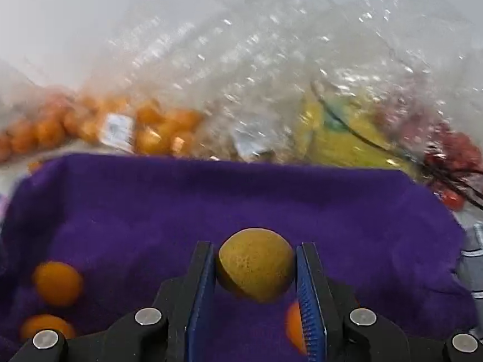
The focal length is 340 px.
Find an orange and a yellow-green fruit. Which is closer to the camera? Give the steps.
Orange: pixel (59, 282), depth ≈ 19.6 cm
Yellow-green fruit: pixel (256, 262), depth ≈ 10.8 cm
Depths: 10.8 < 19.6
Answer: yellow-green fruit
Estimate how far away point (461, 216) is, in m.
0.269
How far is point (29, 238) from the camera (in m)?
0.243
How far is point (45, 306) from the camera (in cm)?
20.2
